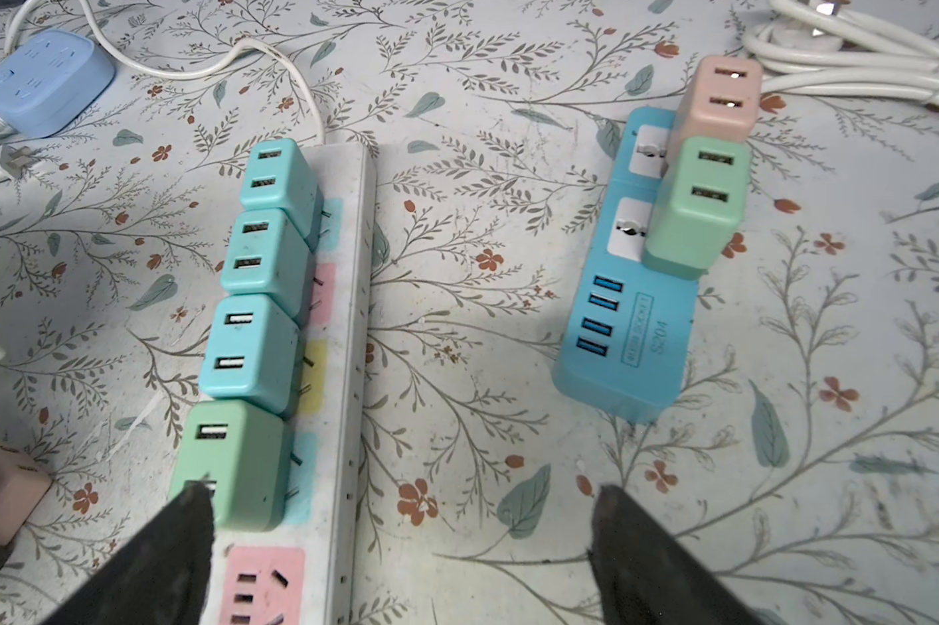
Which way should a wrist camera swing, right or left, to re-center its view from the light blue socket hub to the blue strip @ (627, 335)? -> right
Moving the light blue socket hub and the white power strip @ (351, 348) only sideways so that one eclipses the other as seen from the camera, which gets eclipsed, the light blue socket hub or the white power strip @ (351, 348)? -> the light blue socket hub
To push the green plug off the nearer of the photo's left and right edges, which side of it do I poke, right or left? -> right
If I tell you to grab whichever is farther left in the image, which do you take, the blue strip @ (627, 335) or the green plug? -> the green plug
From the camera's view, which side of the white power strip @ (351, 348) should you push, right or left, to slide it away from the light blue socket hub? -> left
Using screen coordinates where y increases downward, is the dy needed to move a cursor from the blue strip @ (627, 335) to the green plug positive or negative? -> positive
